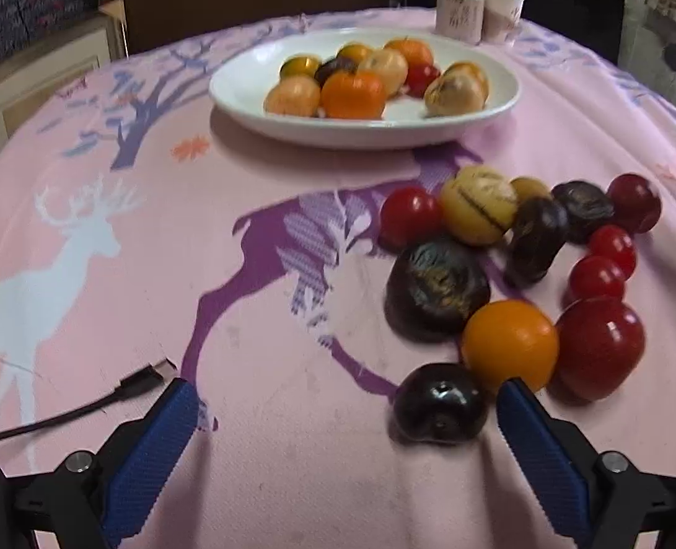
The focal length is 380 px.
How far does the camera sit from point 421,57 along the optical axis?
0.932ft

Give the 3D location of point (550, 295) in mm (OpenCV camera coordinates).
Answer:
(103, 10, 164)

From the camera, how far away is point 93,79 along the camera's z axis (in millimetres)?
456

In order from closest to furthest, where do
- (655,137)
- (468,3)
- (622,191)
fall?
(622,191) → (655,137) → (468,3)

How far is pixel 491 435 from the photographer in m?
0.124

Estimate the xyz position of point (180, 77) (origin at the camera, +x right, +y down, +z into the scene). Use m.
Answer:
(-0.187, -0.233, 0.381)

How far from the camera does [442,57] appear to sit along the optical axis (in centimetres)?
33.3

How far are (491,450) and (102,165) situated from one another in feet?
1.086

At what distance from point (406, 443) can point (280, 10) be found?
3.961 feet

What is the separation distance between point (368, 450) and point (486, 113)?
7.85 inches

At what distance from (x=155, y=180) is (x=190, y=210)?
0.174ft

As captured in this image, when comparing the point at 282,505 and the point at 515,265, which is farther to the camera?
the point at 515,265

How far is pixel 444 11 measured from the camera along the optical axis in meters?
0.409

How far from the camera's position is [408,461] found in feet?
0.396

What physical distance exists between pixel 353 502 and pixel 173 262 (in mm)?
146

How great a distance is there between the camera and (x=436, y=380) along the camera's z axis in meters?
0.117

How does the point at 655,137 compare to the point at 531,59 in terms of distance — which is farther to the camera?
the point at 531,59

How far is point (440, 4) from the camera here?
1.338 ft

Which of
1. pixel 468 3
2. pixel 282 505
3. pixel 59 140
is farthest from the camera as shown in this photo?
pixel 468 3

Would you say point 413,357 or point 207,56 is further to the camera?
point 207,56

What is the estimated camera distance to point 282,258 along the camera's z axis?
18.8 cm

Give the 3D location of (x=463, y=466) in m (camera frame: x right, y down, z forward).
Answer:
(0.044, 0.068, 0.117)

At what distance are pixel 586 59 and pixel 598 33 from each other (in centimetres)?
120.7
